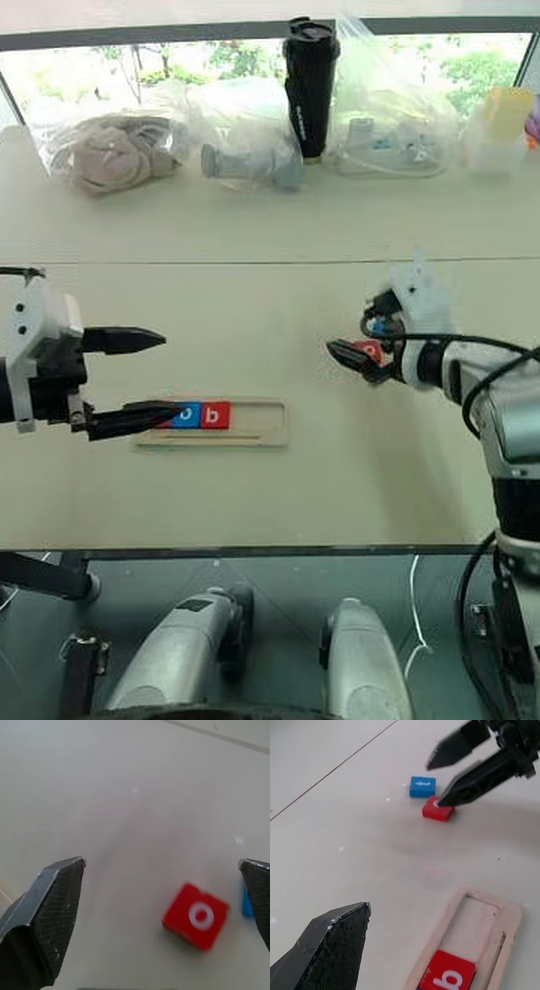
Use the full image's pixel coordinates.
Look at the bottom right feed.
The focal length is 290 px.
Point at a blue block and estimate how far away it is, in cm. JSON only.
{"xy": [422, 786], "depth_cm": 33.7}
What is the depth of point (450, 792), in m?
0.276
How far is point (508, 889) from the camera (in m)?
0.257
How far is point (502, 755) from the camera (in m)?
0.247
